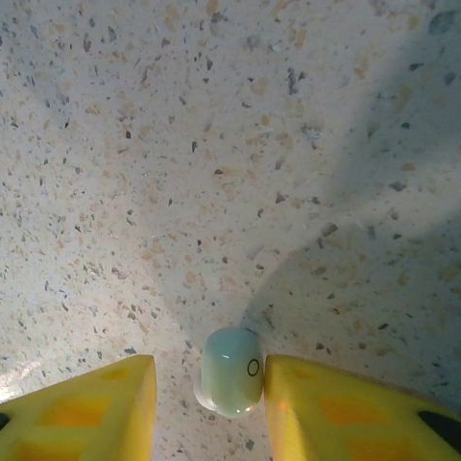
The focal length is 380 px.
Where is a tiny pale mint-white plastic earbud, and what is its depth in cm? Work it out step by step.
Location: (229, 383)
Opposite edges: (221, 414), (243, 329)
Span in pixels = sqrt((243 - 221)^2 + (414 - 329)^2) = 88 px
Physical span ≈ 2.1 cm
Distance = focal length * physical span / span in pixels = 380 * 2.1 / 88 = 9.1 cm
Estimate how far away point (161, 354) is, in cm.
12.0
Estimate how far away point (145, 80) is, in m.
0.095
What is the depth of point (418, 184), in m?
0.068
